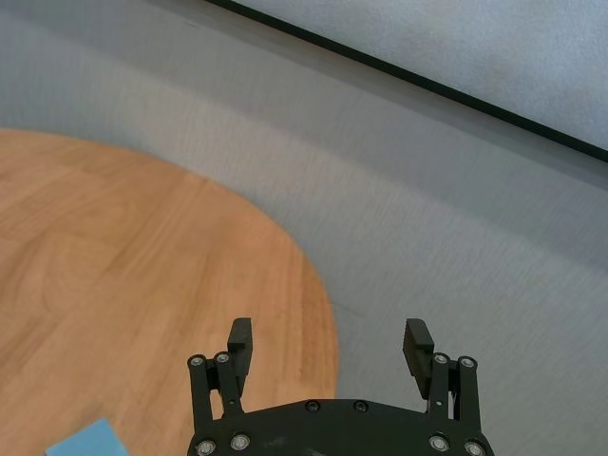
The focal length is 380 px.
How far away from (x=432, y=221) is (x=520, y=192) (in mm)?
116

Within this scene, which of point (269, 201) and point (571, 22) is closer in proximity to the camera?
point (571, 22)

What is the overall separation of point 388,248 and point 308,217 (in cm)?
13.0

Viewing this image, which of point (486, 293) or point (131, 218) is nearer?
point (131, 218)

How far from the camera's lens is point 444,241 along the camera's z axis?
539 millimetres

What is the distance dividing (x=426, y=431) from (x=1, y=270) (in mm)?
357

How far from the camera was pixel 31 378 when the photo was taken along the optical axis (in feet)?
0.808

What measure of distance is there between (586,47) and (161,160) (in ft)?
1.873

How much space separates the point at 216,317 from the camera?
1.139 feet

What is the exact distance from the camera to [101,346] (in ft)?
0.930

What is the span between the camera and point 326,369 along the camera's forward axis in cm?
33.8

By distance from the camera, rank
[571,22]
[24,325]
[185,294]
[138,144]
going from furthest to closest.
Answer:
[138,144], [571,22], [185,294], [24,325]

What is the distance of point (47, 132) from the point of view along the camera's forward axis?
25.13 inches

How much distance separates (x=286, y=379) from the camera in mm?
314

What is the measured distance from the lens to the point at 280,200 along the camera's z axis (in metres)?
0.581

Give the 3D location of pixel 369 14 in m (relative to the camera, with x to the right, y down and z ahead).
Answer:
(0.076, -0.250, 0.432)

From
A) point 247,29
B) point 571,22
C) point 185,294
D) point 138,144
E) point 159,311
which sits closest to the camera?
point 159,311

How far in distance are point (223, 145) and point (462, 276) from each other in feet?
1.336

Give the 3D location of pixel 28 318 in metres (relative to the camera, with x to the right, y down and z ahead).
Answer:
(-0.209, 0.067, 0.282)

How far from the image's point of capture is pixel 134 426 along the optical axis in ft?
0.794

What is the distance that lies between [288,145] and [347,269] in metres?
0.213

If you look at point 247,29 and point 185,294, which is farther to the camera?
point 247,29

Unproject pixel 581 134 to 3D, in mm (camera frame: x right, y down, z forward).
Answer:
(317, -109, 423)
